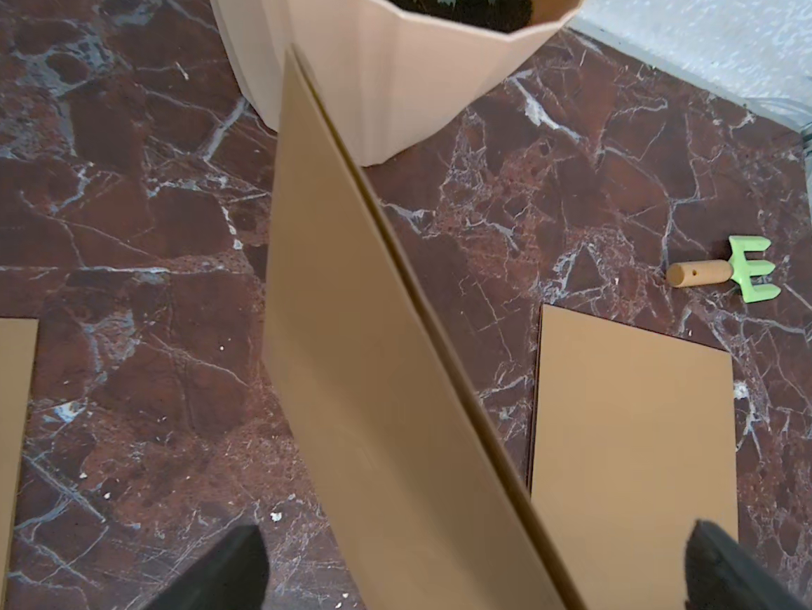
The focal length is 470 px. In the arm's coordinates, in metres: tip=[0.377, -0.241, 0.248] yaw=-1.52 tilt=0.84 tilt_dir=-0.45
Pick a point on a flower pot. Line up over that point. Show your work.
Flower pot: pixel (396, 69)
Going straight down, the gripper lands at: (298, 456)
Offset right in the image ≈ 0.007 m
Offset up in the image ≈ 0.161 m
Image right, in the arm's axes = (cos(yaw), sin(yaw)) = (cos(-1.52), sin(-1.52)) = (0.051, -0.999)
Image up, in the arm's axes = (-sin(yaw), cos(yaw)) = (0.999, 0.051)
Move = offset right × image right + offset up × image up = 0.007 × (0.051, -0.999) + 0.161 × (0.999, 0.051) = (0.161, 0.001) m
Target = tip + move = (0.377, -0.241) + (0.161, 0.001) = (0.538, -0.240) m
Distance to move = √(0.161² + 0.001²) = 0.161 m
Lined up to begin with (within 0.02 m)? 0.161 ≥ 0.02, so no
